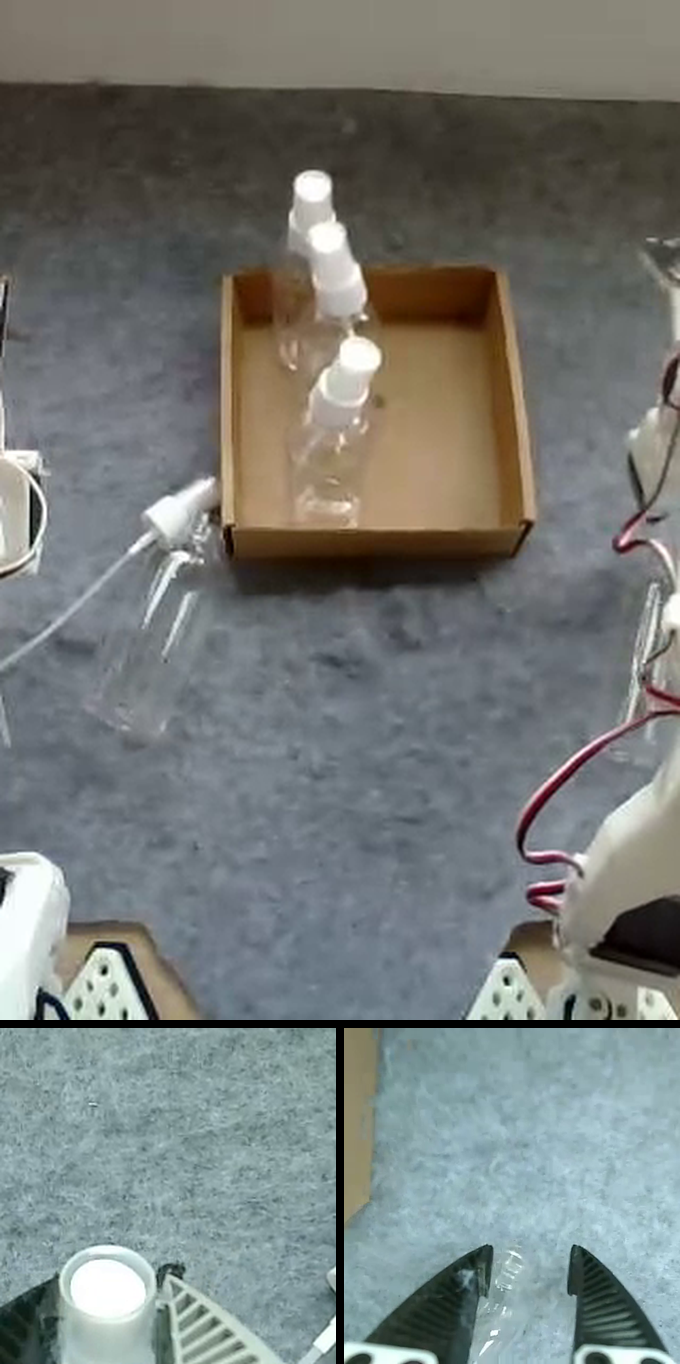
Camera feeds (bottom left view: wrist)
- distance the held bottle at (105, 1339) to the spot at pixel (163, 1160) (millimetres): 88
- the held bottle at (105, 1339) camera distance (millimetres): 126
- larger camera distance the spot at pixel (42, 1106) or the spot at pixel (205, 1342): spot at pixel (42, 1106)
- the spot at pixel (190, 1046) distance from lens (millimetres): 211
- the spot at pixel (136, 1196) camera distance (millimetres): 202
